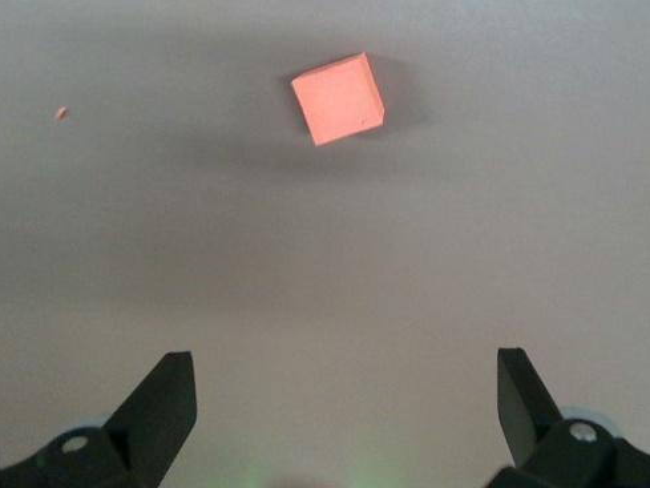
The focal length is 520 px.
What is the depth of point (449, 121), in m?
0.500
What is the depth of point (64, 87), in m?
0.505
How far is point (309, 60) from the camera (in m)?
0.487
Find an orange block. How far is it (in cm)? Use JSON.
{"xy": [338, 95], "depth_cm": 43.9}
